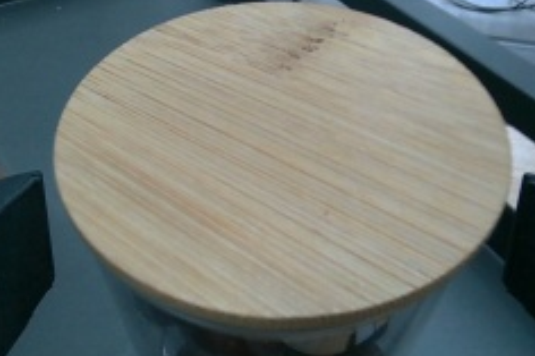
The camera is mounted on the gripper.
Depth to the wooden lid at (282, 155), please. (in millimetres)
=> 66 mm.
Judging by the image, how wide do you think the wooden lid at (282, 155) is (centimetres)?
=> I'd put it at 5.9 cm.
